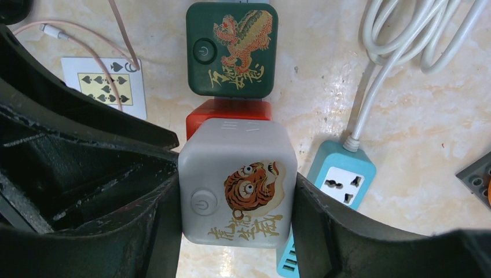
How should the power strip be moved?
Hold it by its body, not the cable.
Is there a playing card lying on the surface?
Yes, a playing card with black spades is on the left.
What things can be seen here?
White box with a tiger design, dark green box, red object, playing card, blue and white power strip, cables, black gripper
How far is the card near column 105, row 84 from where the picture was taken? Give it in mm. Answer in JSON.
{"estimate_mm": 262}
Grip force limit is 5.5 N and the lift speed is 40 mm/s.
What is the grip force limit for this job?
5.5 N
